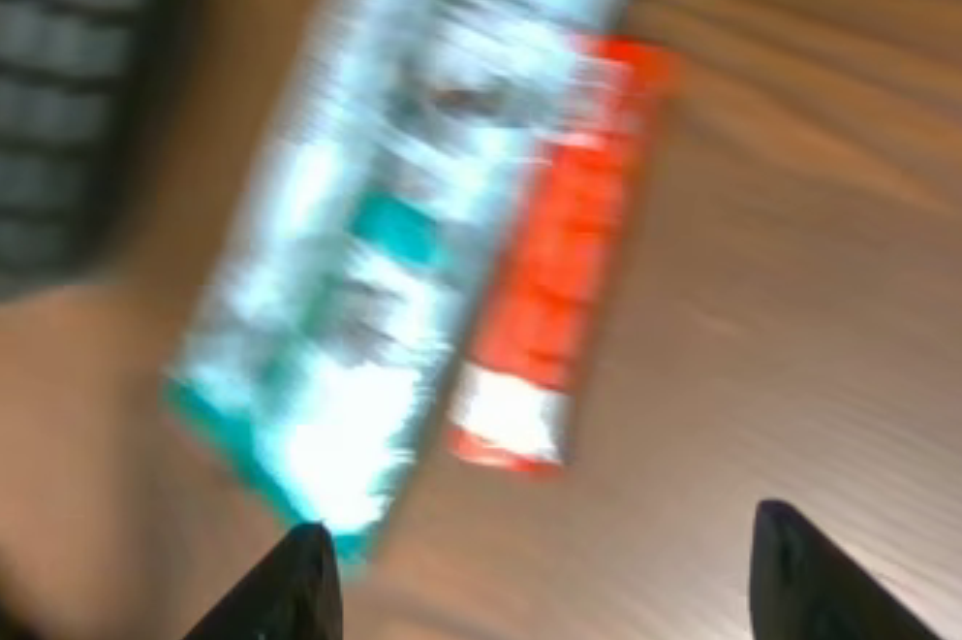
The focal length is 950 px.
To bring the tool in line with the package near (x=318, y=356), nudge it left.
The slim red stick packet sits 23.3 cm from the gripper's fingertips.
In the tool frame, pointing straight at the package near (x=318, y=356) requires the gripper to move down.
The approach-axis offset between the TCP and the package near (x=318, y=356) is 26.5 cm.
